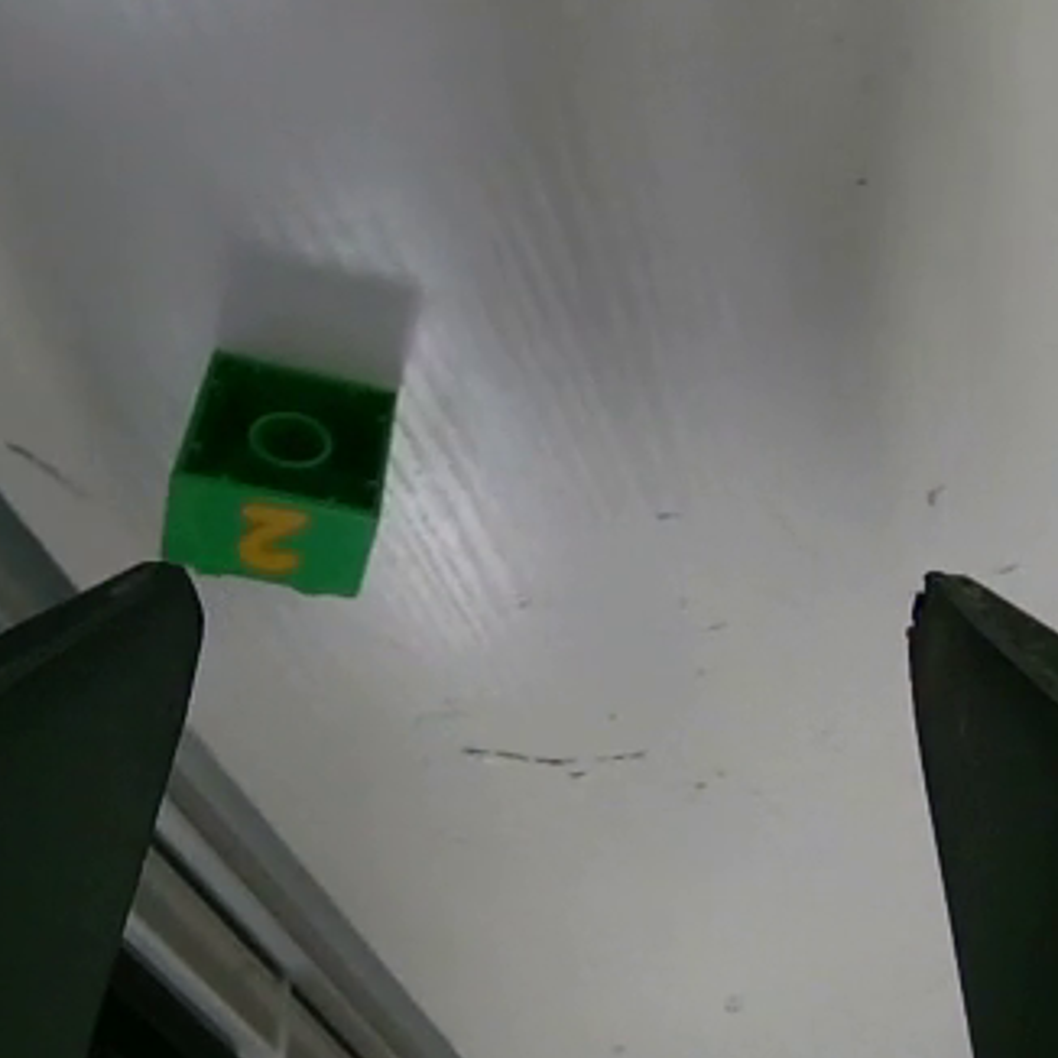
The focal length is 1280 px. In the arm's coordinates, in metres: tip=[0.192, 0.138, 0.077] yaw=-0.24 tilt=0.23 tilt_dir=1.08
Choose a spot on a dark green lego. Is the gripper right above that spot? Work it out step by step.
Dark green lego: at (283, 452)
Spot straight below the gripper: (525, 295)
Offset right in the image ≈ -0.038 m
Offset up in the image ≈ -0.017 m
Image right, in the arm's axes = (cos(yaw), sin(yaw)) = (cos(-0.24), sin(-0.24)) = (0.971, -0.238)
Image up, in the arm's axes = (-sin(yaw), cos(yaw)) = (0.238, 0.971)
Move = offset right * image right + offset up * image up = -0.038 * (0.971, -0.238) + (-0.017) * (0.238, 0.971) = (-0.041, -0.007) m
Goal = tip + move = (0.192, 0.138) + (-0.041, -0.007) = (0.151, 0.131) m
Distance to move = sqrt((-0.041)^2 + (-0.007)^2) = 0.042 m
Lined up (within 0.02 m)? 0.042 >= 0.02, so no
